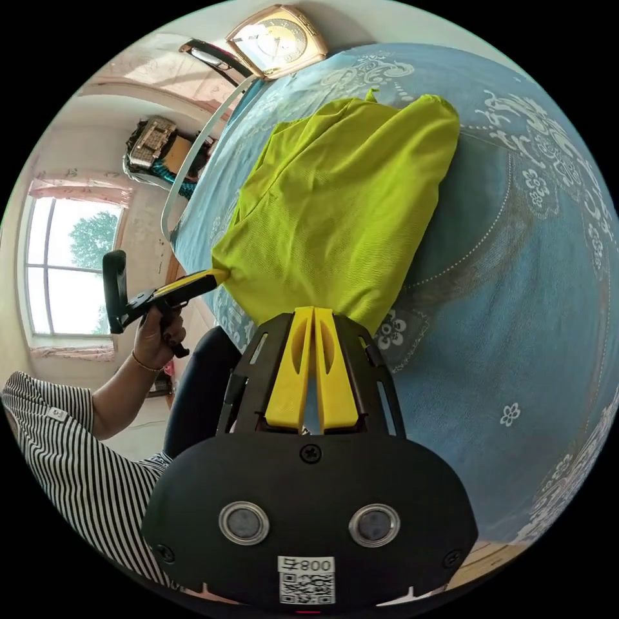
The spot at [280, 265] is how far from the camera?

26.2 cm

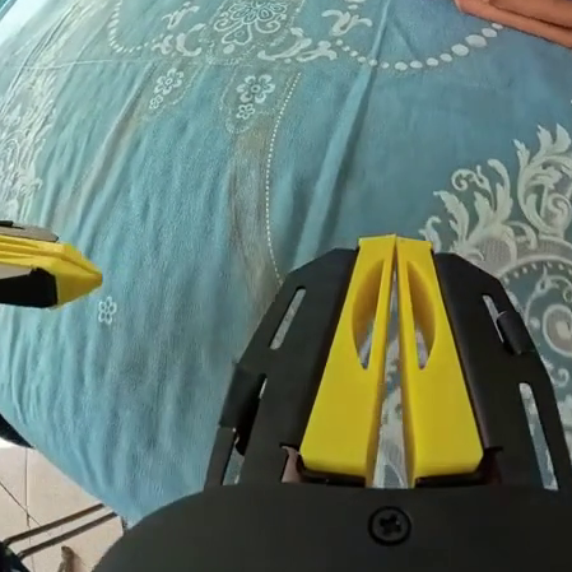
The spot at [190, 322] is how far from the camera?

33.2 cm

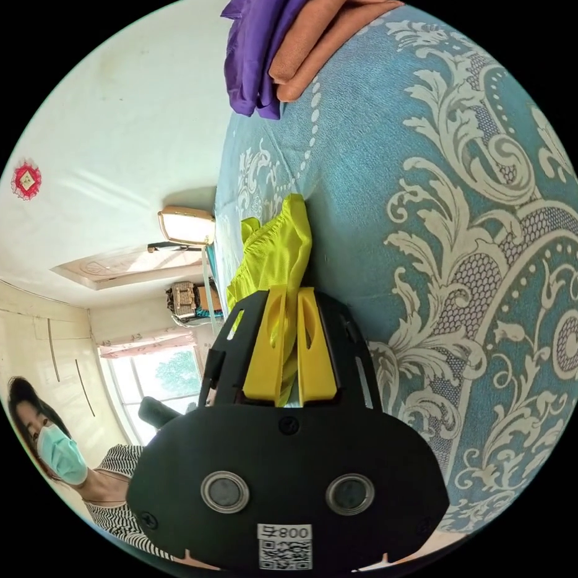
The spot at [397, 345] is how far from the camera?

12.3 cm

